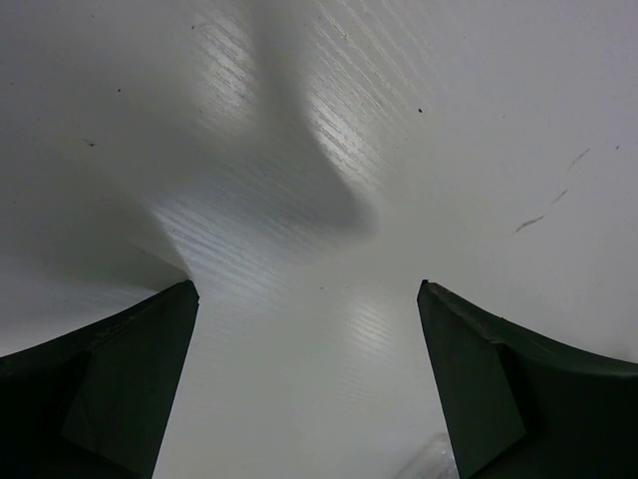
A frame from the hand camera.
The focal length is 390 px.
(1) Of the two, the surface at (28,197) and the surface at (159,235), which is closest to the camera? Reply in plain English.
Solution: The surface at (28,197) is nearer.
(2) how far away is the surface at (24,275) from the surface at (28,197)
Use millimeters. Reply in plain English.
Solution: It comes to 29 millimeters.
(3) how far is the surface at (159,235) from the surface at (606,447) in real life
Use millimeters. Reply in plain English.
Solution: It comes to 126 millimeters.
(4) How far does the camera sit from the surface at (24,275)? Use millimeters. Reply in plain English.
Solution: Around 122 millimeters.
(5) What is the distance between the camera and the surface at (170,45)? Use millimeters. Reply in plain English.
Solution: 101 millimeters, roughly.
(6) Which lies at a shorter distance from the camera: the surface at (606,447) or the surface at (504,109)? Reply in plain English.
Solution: The surface at (606,447) is closer.
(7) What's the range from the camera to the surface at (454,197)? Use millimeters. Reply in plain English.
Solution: Maybe 175 millimeters.
